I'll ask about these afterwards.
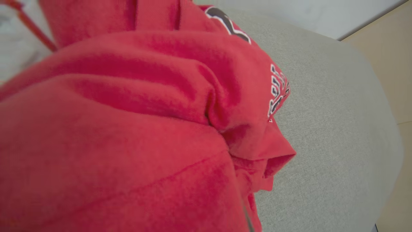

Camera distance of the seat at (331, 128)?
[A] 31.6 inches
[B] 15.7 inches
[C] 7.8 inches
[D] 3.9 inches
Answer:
[C]
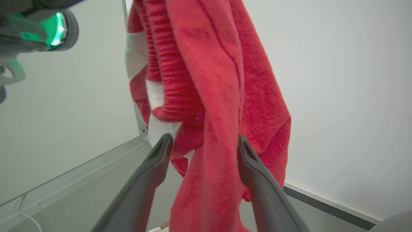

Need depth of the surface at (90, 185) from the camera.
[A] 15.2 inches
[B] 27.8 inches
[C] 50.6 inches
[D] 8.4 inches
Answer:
[B]
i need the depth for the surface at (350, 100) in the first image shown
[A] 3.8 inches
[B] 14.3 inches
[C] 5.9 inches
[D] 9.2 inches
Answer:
[D]
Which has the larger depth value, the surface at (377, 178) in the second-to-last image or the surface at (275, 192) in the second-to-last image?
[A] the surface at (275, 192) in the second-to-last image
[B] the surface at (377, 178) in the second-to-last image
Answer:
[B]
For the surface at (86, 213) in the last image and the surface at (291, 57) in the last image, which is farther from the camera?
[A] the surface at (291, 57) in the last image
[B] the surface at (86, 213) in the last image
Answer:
[B]
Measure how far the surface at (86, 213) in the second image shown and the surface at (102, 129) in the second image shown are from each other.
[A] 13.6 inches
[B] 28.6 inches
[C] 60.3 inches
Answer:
[A]
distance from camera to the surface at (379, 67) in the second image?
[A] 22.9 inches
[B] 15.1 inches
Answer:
[B]
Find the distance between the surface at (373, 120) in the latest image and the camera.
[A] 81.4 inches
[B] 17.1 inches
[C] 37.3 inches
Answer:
[B]
